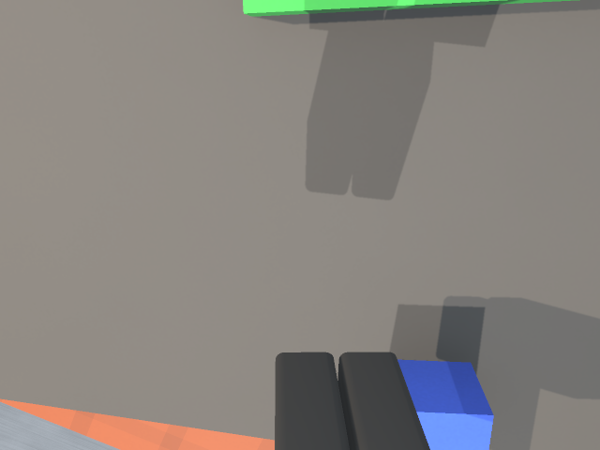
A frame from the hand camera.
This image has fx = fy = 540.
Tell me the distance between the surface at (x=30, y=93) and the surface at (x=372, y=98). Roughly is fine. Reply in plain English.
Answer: The distance from the surface at (x=30, y=93) to the surface at (x=372, y=98) is 73 mm.
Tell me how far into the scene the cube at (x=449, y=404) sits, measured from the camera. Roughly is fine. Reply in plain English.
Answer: Measured from the camera, the cube at (x=449, y=404) is 116 mm away.
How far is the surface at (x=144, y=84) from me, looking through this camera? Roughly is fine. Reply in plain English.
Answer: The surface at (x=144, y=84) sits 115 mm from the camera.
